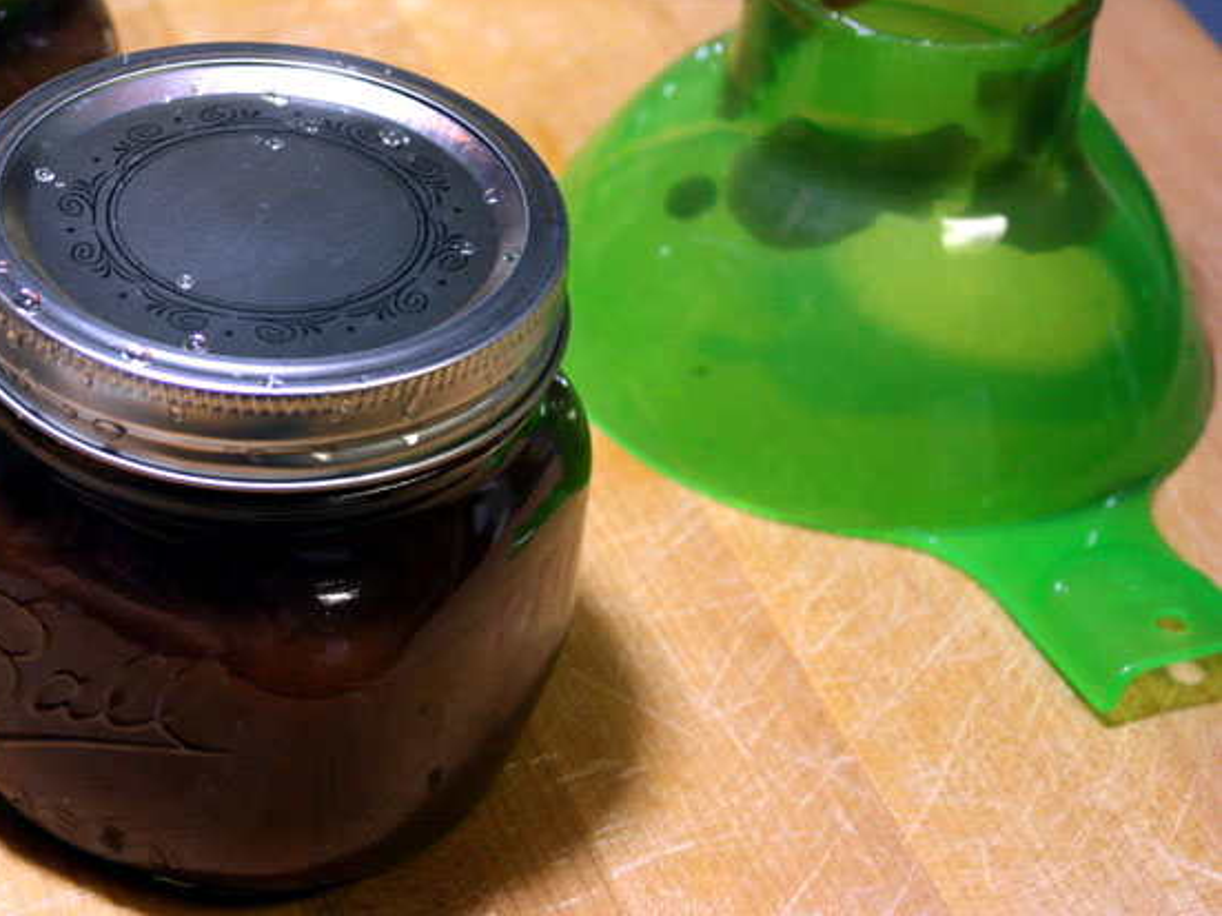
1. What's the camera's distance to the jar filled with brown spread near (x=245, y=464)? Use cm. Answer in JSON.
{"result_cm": 48.2}
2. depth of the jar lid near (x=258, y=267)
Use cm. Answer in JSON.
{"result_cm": 50.1}
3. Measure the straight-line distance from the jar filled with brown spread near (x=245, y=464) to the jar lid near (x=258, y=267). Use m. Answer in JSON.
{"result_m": 0.033}
